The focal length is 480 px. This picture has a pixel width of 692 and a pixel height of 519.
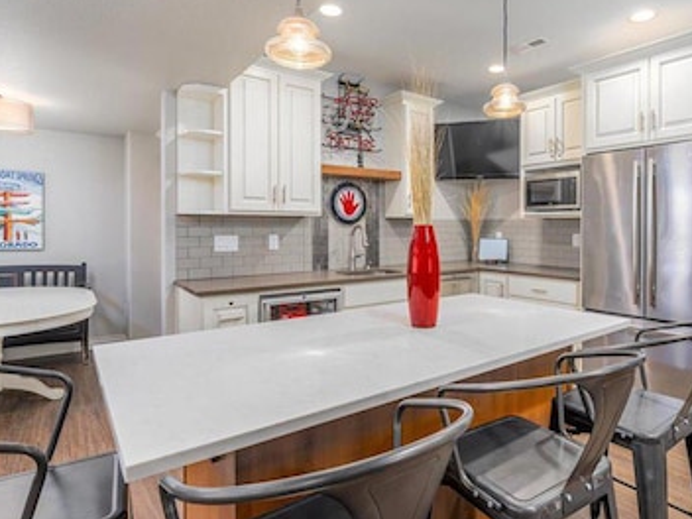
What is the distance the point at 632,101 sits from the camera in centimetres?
282

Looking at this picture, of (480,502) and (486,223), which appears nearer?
(480,502)

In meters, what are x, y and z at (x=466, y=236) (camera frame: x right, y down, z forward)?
(1.29, -0.23, 4.80)

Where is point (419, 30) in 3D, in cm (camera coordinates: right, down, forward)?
(51, -150, 308)

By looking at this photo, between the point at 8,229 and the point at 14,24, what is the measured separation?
3.05 meters

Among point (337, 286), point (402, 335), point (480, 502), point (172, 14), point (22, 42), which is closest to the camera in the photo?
point (480, 502)

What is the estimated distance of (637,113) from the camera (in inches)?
110

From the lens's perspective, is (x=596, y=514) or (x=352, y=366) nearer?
(x=352, y=366)

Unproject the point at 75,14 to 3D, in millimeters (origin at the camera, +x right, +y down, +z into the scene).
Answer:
(-1137, -1066, 2290)

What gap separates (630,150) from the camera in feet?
9.24

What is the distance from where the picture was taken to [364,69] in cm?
393

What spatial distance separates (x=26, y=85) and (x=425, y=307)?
3215 millimetres

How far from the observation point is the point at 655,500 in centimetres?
122

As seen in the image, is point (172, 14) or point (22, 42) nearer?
point (172, 14)

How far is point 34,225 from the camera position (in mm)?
5031

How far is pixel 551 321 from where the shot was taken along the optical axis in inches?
67.9

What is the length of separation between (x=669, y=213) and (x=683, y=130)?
0.49 metres

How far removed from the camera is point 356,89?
417cm

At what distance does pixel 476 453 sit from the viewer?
49.5 inches

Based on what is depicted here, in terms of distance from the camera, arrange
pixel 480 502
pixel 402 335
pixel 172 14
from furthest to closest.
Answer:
1. pixel 172 14
2. pixel 402 335
3. pixel 480 502

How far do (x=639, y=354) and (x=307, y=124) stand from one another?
310 centimetres

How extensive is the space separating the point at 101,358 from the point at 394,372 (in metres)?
0.84

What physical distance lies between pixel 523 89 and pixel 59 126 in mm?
4351
